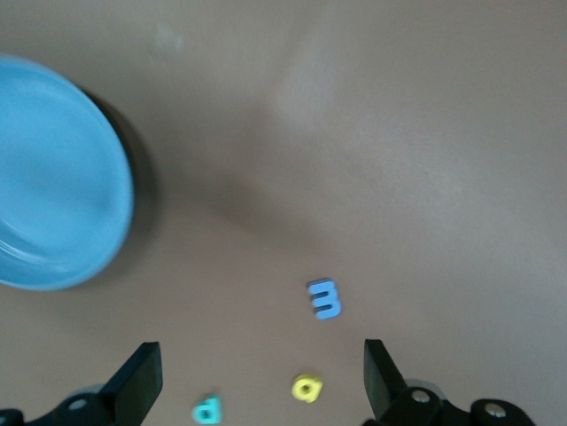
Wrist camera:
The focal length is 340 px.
> How far forward, along the gripper's axis, is the blue plate at (53,185) from the tips of the jaws?
(A) 59.0 cm (B) 30.9 cm (C) 16.2 cm (D) 8.5 cm
C
> need to line up on the blue plate at (53,185), how much each way
(A) 20.9 cm right / 7.7 cm up (B) 20.9 cm right / 7.7 cm down (C) 20.9 cm left / 7.7 cm up (D) 20.9 cm left / 7.7 cm down
C
